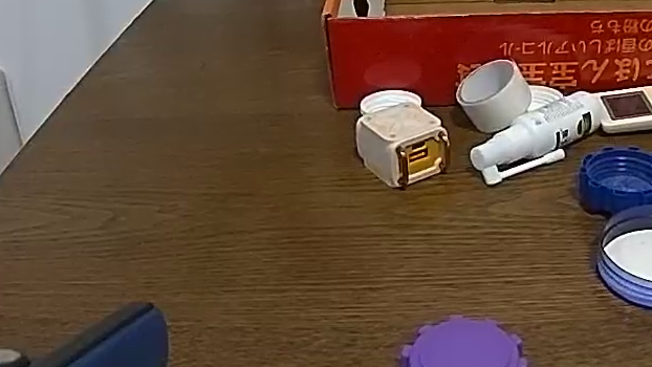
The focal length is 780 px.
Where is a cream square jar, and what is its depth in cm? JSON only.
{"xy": [403, 146], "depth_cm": 44.6}
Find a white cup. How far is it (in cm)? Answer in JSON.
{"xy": [494, 95], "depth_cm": 49.2}
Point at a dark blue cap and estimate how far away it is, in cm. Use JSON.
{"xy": [625, 179], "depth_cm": 44.4}
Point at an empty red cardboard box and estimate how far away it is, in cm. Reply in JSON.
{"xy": [424, 57], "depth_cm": 53.0}
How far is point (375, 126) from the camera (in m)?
0.460
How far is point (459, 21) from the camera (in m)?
0.517
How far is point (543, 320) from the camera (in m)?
0.354
